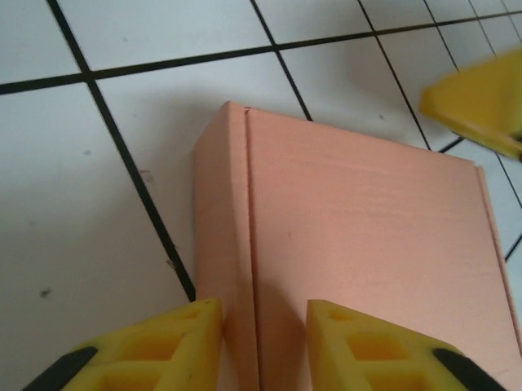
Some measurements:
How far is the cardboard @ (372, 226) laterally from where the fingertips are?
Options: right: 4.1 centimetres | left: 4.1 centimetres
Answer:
right: 4.1 centimetres
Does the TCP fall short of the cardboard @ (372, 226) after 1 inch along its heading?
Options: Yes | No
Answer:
Yes
